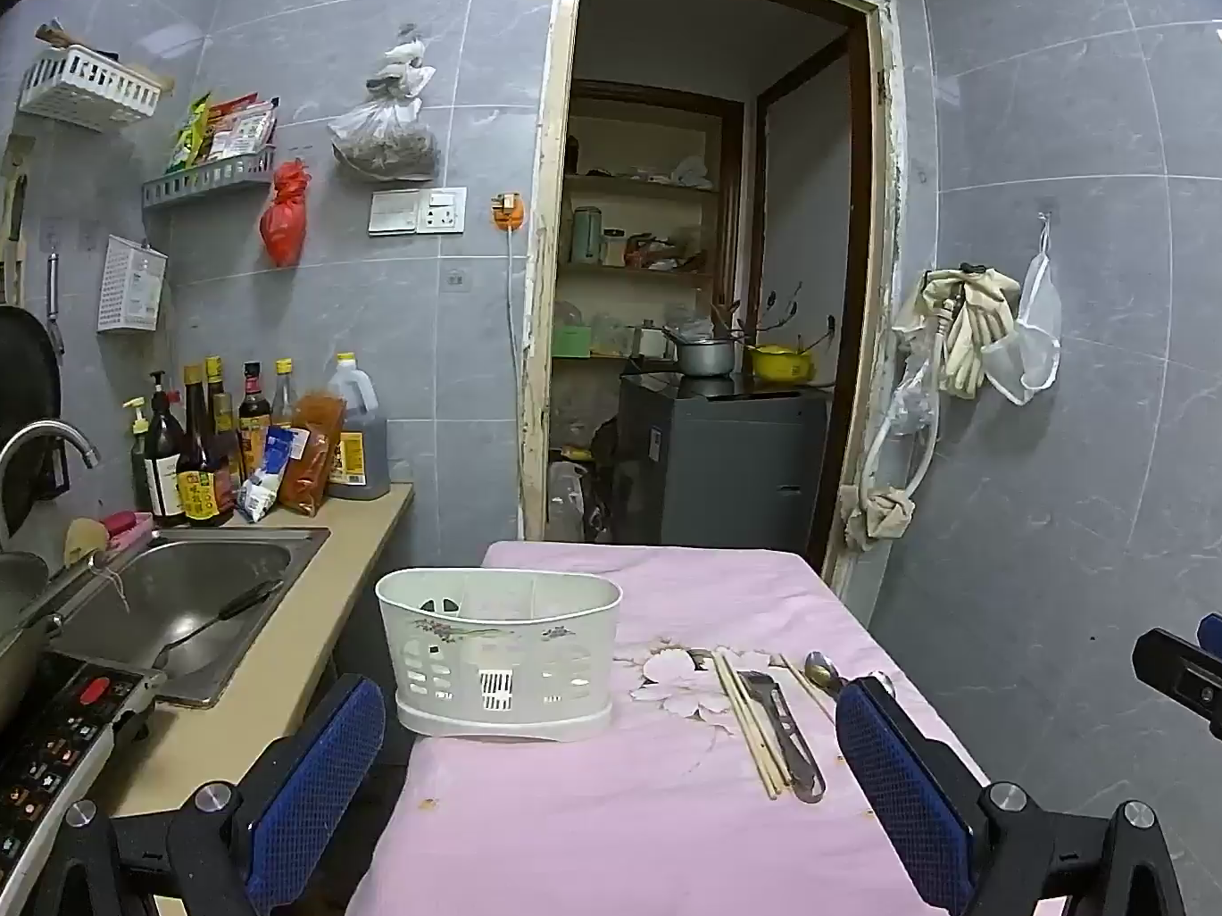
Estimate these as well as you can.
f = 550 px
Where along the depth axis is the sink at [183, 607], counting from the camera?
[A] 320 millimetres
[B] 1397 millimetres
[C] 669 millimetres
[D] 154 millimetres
[C]
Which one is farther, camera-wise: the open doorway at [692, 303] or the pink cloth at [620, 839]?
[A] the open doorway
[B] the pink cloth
[A]
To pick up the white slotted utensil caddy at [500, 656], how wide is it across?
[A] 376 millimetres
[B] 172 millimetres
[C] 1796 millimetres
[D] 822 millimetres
[B]
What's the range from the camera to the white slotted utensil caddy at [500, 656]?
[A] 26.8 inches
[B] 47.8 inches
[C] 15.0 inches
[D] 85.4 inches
[C]
